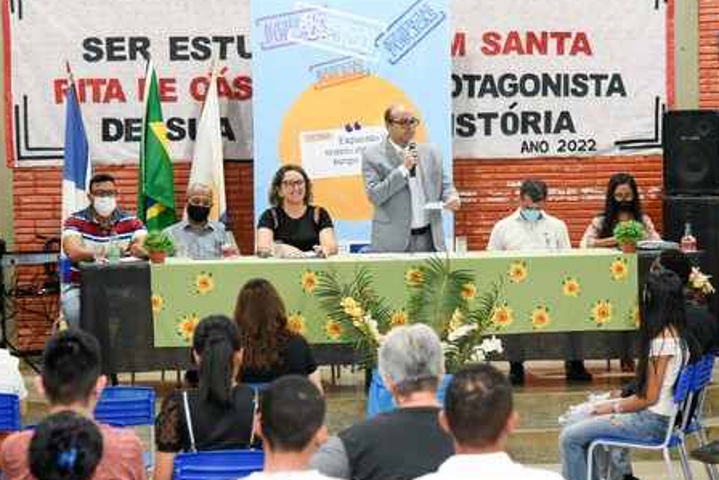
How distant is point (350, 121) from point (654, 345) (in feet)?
14.2

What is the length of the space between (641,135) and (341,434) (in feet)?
24.0

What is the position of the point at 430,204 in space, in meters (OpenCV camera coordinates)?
(0.41, -0.20, 8.75)

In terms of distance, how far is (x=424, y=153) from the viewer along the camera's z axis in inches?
356

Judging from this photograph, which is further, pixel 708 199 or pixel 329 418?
pixel 708 199

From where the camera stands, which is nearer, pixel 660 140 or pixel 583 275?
pixel 583 275

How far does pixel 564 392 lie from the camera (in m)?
8.54

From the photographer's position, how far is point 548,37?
1116cm

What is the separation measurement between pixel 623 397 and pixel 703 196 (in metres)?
3.85

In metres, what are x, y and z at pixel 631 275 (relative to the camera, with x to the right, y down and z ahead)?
(1.48, 0.19, 8.37)

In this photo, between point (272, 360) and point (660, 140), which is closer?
point (272, 360)

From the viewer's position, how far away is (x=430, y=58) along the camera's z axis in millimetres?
10418

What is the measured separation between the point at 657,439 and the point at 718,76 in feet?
17.0

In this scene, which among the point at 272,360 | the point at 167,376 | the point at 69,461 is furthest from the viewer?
the point at 167,376

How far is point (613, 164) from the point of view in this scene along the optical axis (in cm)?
1123

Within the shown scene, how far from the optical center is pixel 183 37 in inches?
431

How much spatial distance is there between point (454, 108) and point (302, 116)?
1.29 metres

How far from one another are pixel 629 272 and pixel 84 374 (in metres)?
4.50

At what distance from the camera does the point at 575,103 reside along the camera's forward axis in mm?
11187

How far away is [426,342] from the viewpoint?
14.6 feet

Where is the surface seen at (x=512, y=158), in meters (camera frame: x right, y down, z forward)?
(1.11, -0.59, 11.19)

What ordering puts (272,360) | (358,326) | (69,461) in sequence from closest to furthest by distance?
(69,461)
(272,360)
(358,326)

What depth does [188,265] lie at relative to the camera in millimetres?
8116
